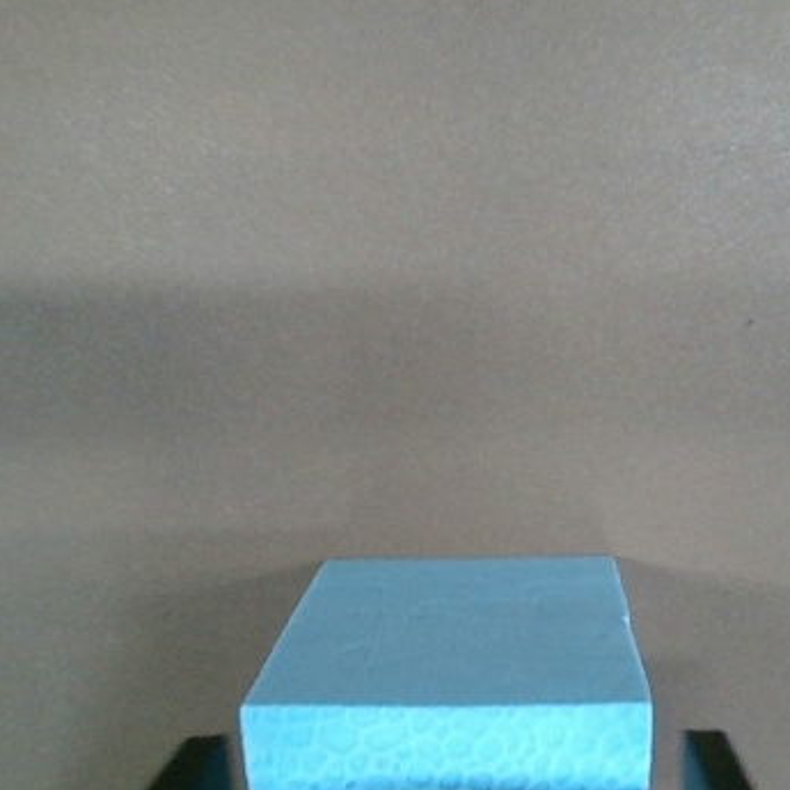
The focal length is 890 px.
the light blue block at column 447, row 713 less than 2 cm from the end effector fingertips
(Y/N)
N

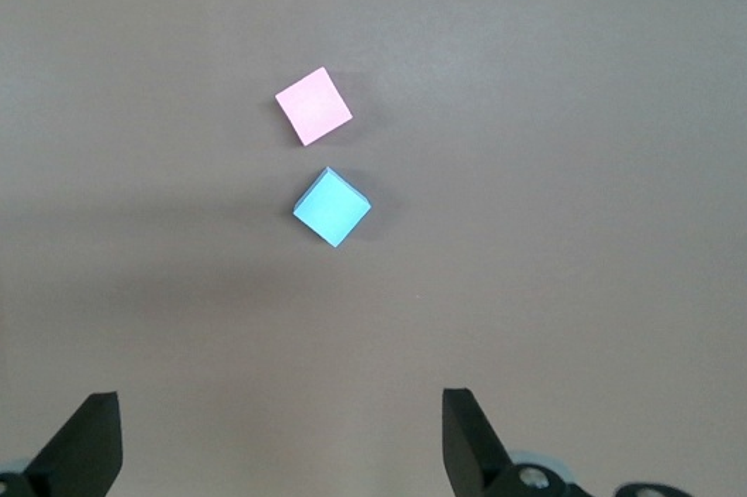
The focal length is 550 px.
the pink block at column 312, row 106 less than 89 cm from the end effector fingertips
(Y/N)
Y

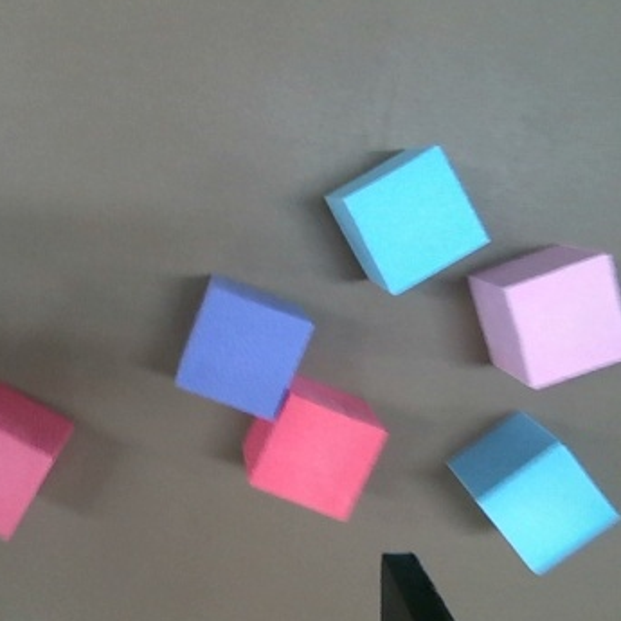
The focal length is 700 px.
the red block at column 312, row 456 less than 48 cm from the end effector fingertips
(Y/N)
Y

